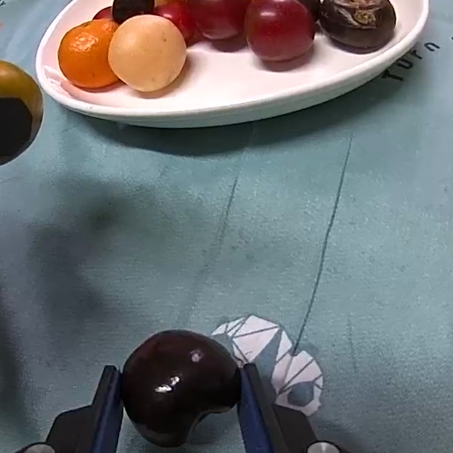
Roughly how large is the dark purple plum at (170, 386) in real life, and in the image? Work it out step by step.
Physical size: about 3.5 cm
Edge pixels: (129, 418), (224, 347)
Apparent size = sqrt((224 - 129)^2 + (418 - 347)^2) = 119 px
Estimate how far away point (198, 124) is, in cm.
17.5
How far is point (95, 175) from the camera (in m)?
0.203
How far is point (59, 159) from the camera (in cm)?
21.6
